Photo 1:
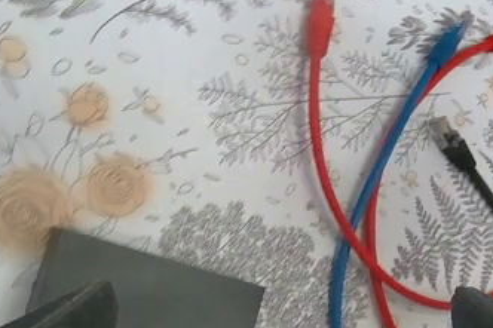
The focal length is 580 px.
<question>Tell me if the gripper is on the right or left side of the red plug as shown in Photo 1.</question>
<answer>left</answer>
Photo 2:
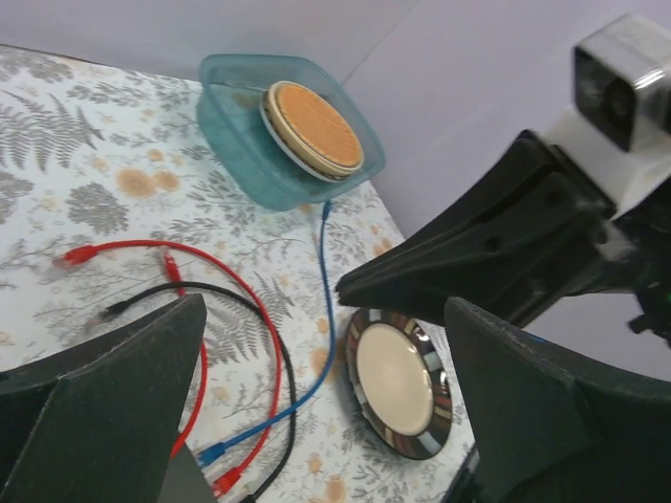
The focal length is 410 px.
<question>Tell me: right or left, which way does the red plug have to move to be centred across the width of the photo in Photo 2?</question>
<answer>right</answer>
